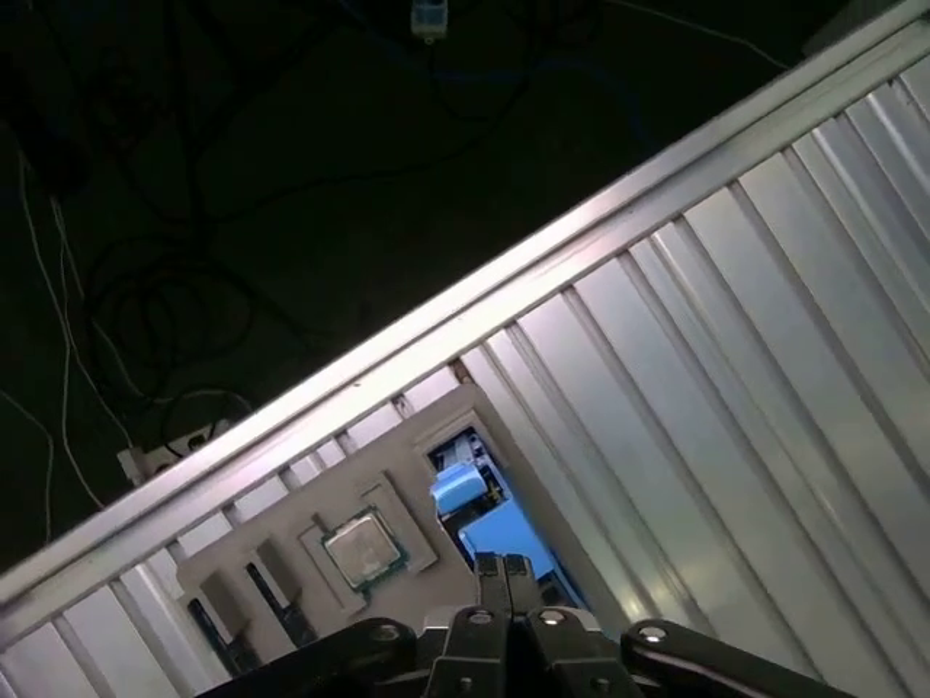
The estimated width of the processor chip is 33 mm.
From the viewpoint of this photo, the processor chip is 318 mm away.
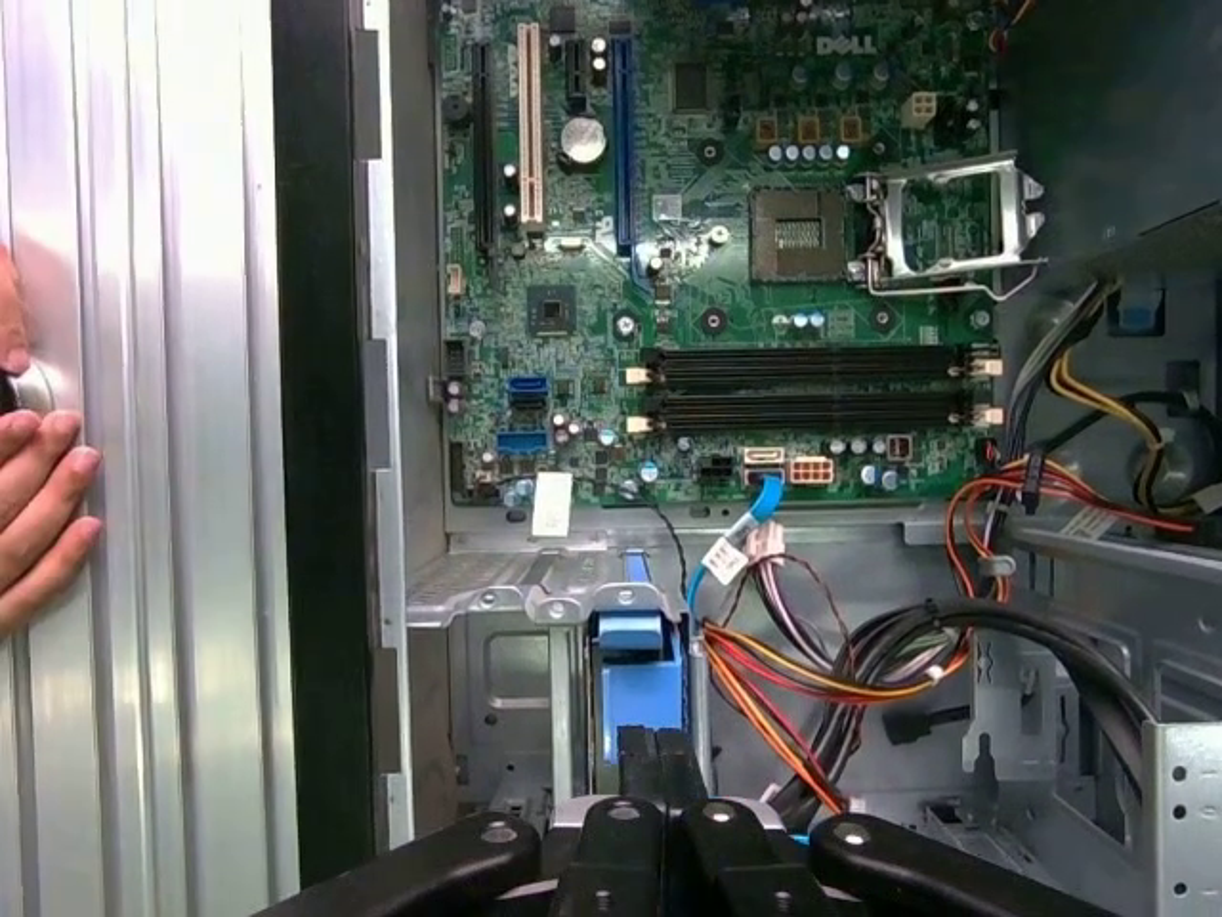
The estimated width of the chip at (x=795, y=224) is 41 mm.
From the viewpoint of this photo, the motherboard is 335 mm away.
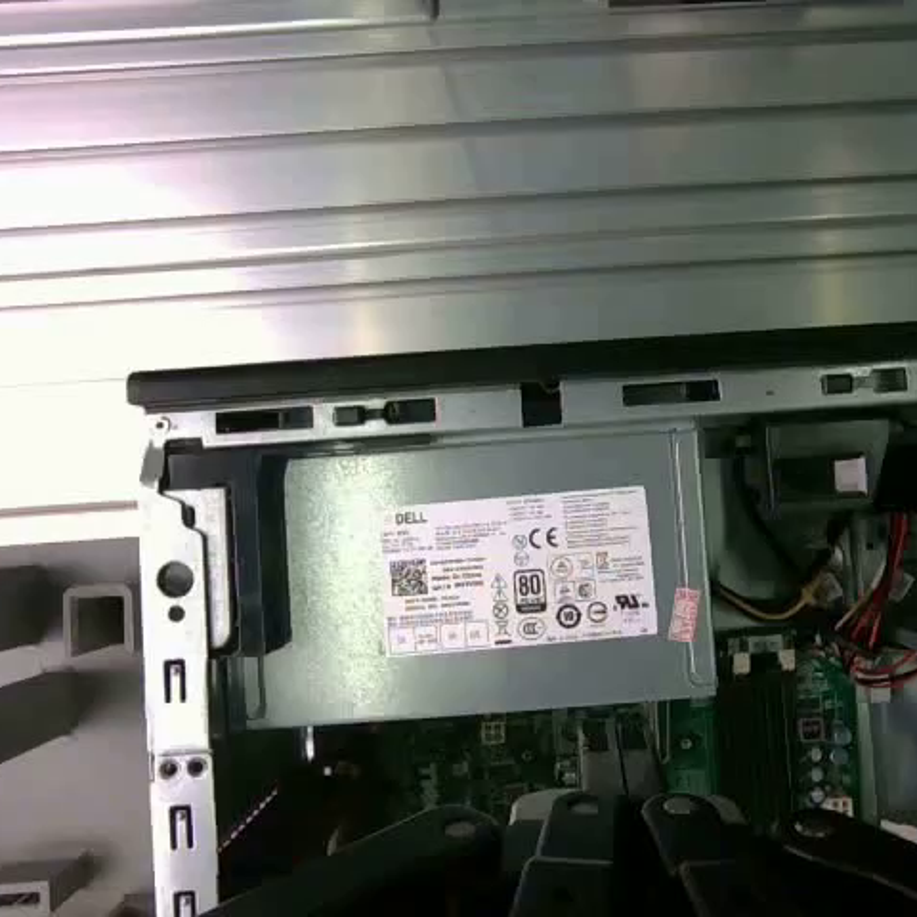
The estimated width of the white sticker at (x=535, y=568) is 42 mm.
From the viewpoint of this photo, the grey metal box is 214 mm away.
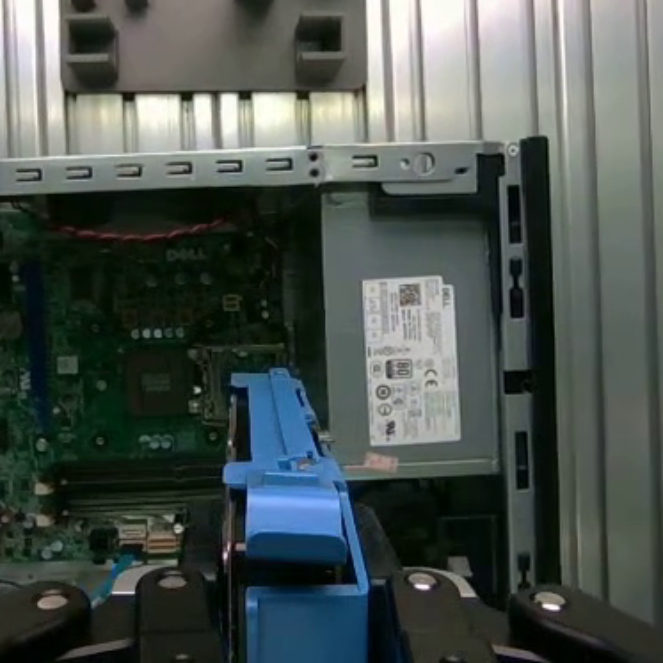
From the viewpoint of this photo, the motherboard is 466 mm away.
